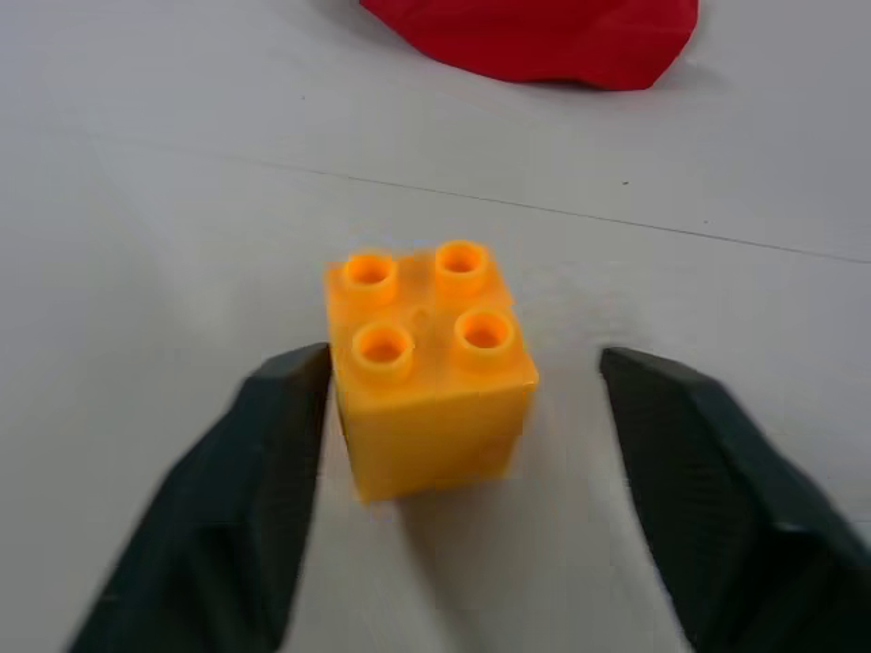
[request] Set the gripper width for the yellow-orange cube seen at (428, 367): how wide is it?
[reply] ~3.1 cm
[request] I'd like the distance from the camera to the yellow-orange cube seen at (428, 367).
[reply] ~8.6 cm
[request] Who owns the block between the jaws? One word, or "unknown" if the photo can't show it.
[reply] unknown
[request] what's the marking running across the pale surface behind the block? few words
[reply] a thin dark line
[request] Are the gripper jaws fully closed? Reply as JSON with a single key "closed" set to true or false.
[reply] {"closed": false}
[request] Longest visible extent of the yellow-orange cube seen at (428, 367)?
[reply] ~4.6 cm
